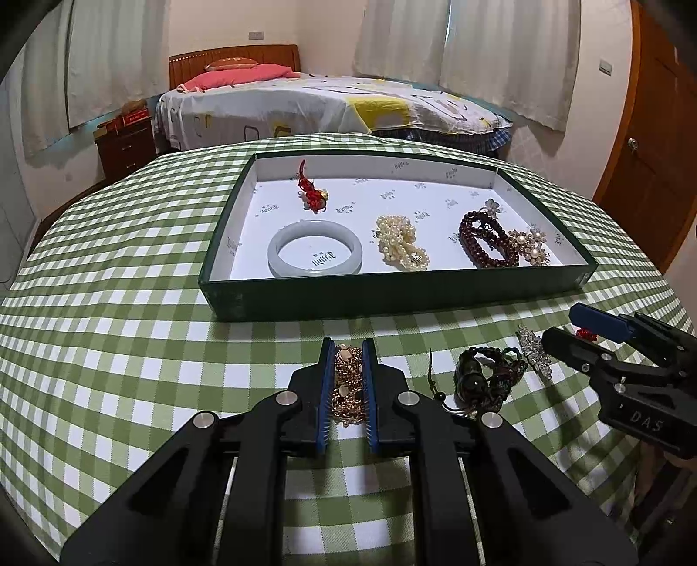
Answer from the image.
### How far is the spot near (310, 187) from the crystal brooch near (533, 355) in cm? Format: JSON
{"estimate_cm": 23.9}

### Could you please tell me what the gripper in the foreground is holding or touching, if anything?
It appears to have a bunched, copper-coloured chain-like piece of jewellery between its jaws.

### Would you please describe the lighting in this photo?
The room is indoors and fairly evenly lit, with the objects on the table clearly visible.

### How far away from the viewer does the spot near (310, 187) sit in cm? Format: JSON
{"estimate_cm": 25.1}

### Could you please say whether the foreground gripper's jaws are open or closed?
The jaws are nearly closed, with a narrow gap between them.

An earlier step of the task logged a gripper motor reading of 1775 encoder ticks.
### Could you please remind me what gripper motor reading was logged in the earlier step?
1775 encoder ticks

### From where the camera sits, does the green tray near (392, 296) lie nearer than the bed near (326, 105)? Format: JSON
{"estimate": true}

